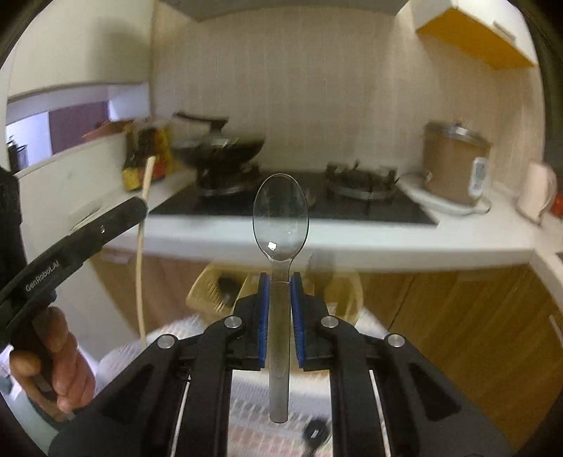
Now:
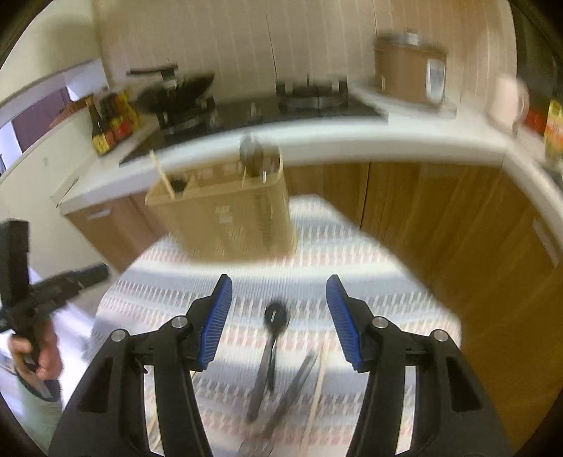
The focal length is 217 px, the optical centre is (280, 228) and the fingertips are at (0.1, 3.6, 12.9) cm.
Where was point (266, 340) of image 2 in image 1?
[302, 451]
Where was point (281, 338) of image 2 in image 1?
[318, 451]
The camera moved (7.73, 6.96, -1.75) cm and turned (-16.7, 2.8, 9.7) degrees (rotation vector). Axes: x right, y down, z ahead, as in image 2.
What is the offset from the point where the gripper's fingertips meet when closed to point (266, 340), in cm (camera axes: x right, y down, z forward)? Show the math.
In image 1: (302, 451)
Lens distortion: too large to triangulate
Depth by eye ≈ 25.4 cm
Right of the camera ≈ -1.9 cm
Down from the camera ≈ 14.5 cm
From the fingertips = (right, down, depth) − fingertips = (-1.9, 14.5, 25.4) − (0.1, 3.6, 12.9) = (-2.0, 10.9, 12.5) cm
Would closing now pinch that exact spot? no
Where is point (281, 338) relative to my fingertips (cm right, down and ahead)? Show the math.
In image 1: (318, 451)
Lens distortion: too large to triangulate
Depth by eye ≈ 25.2 cm
Right of the camera ≈ 0.1 cm
Down from the camera ≈ 14.0 cm
From the fingertips = (right, down, depth) − fingertips = (0.1, 14.0, 25.2) − (0.1, 3.6, 12.9) = (0.0, 10.4, 12.3) cm
Would closing now pinch that exact spot? no
